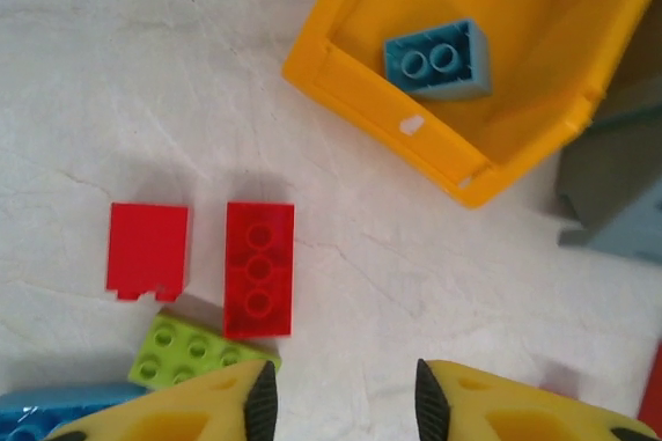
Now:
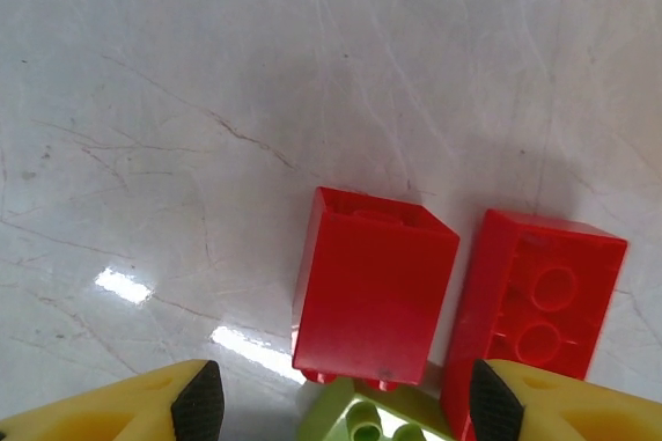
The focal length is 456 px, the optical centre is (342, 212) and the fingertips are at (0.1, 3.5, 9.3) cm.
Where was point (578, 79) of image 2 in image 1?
[269, 129]
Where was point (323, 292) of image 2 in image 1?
[118, 247]
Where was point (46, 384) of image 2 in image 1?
out of view
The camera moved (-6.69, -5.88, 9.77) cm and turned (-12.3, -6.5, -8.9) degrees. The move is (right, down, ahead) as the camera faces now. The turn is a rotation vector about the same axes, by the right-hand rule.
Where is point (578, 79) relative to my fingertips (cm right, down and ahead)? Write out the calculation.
Same point in image 1: (269, 129)
Lens distortion: small
Corrected for the turn = (269, 129) rotated by (12.3, 6.5, 8.9) degrees = (341, 17)
Shift in x = 341 − 578 = -237 px
Pixels from centre = 341 − 342 = -1 px
Depth = (focal length × move right − pixels from centre × move ahead) ÷ shift = (456 × (-6.69) − (-1) × 9.77) ÷ (-237) = (-3050.64 − (-9.77)) ÷ (-237) = -3040.87 ÷ (-237) = 12.8 cm
Right of the camera = (x − centre x) × depth ÷ focal length = (578 − 342) × 12.8 ÷ 456 = 6.6 cm
Down from the camera = (y − centre y) × depth ÷ focal length = (79 − 212) × 12.8 ÷ 456 = -3.7 cm
From the fingertips = (right, down, depth) − fingertips = (6.6, -3.7, 12.8) − (0.1, 3.5, 9.3) = (6.5, -7.2, 3.5) cm
Is that point where the fingertips would close? no
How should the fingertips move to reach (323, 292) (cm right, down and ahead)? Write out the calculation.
Same point in image 1: (118, 247)
Lens distortion: small
Corrected for the turn = (118, 247) rotated by (12.3, 6.5, 8.9) degrees = (181, 119)
Shift in y = 119 − 292 = -173 px
Pixels from centre = 119 − 212 = -93 px
Depth = (focal length × move down − pixels from centre × move ahead) ÷ shift = (456 × (-5.88) − (-93) × 9.77) ÷ (-173) = (-2681.28 − (-908.61)) ÷ (-173) = -1772.67 ÷ (-173) = 10.2 cm
Right of the camera = (x − centre x) × depth ÷ focal length = (323 − 342) × 10.2 ÷ 456 = -0.4 cm
Down from the camera = (y − centre y) × depth ÷ focal length = (292 − 212) × 10.2 ÷ 456 = 1.8 cm
From the fingertips = (right, down, depth) − fingertips = (-0.4, 1.8, 10.2) − (0.1, 3.5, 9.3) = (-0.5, -1.7, 0.9) cm
Is that point where the fingertips would close? no
